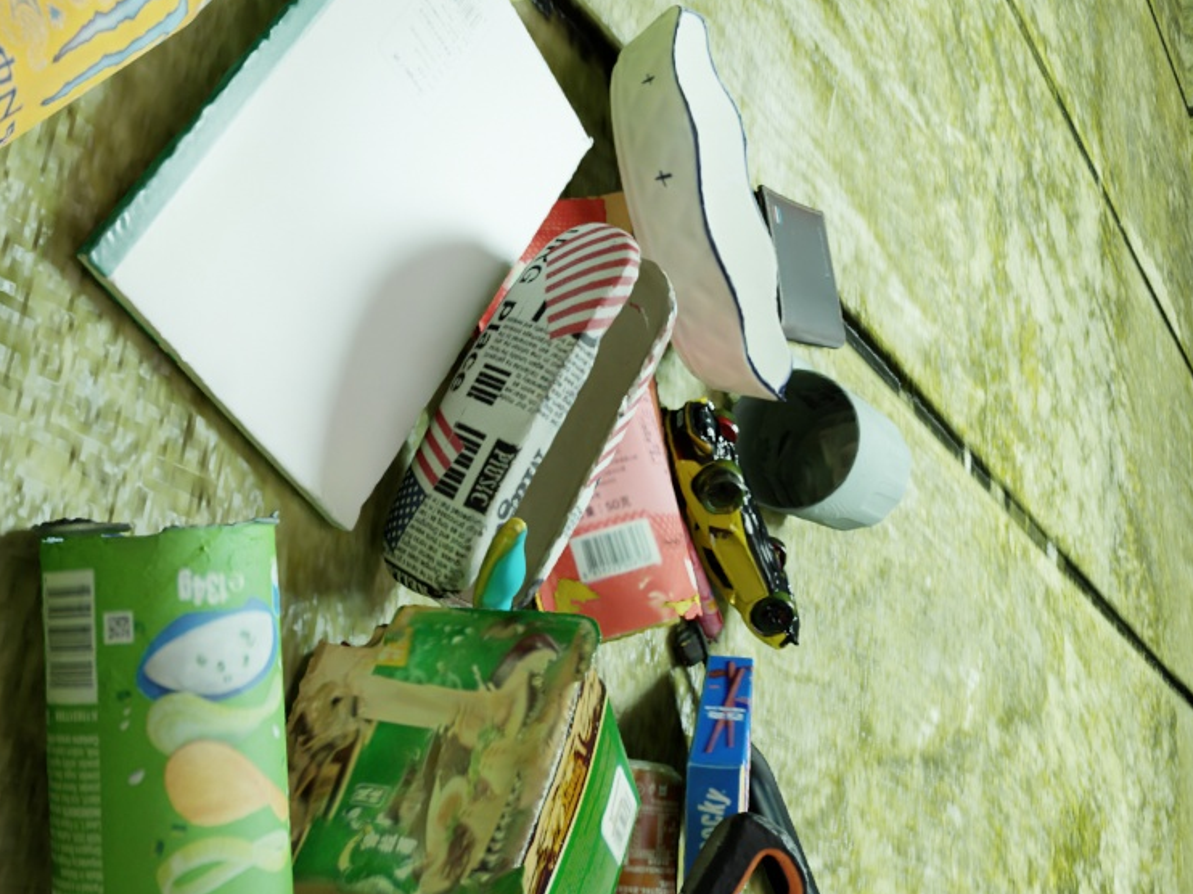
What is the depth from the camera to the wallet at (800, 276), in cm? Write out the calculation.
Edges: (789, 198), (817, 347)
Actual span parallel to the image plane ≈ 9.9 cm
Span in pixels = sqrt((817 - 789)^2 + (347 - 198)^2) = 152 px
Focal length ≈ 1480 px
Depth = focal length * actual span / span in pixels = 1480 * 9.9 / 152 = 96.4 cm
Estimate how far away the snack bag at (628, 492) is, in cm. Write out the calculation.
Edges: (563, 199), (617, 638)
Actual span parallel to the image plane ≈ 19.9 cm
Span in pixels = sqrt((617 - 563)^2 + (638 - 199)^2) = 442 px
Depth = focal length * actual span / span in pixels = 1480 * 19.9 / 442 = 66.6 cm
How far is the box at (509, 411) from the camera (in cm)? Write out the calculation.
Edges: (623, 228), (433, 599)
Actual span parallel to the image plane ≈ 16.2 cm
Span in pixels = sqrt((623 - 433)^2 + (599 - 228)^2) = 417 px
Depth = focal length * actual span / span in pixels = 1480 * 16.2 / 417 = 57.5 cm
